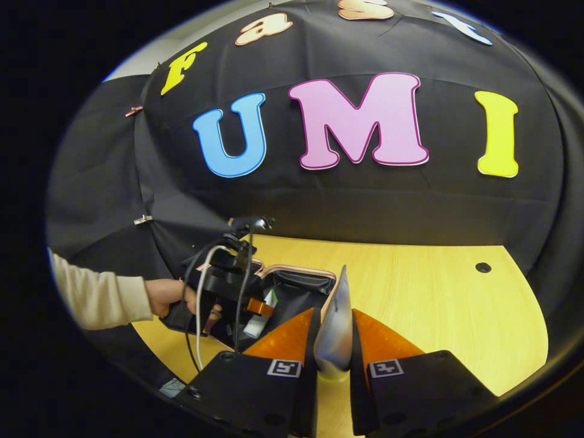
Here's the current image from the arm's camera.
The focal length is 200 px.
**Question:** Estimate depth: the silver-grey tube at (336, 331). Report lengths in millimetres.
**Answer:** 93 millimetres

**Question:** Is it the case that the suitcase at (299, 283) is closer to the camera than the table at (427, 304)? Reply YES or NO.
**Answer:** NO

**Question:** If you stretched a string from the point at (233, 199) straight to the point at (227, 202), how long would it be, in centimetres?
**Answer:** 4.6 centimetres

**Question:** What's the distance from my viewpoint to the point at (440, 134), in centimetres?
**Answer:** 33.4 centimetres

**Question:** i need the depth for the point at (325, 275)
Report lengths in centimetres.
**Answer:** 45.6 centimetres

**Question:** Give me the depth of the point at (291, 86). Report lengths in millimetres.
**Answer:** 417 millimetres

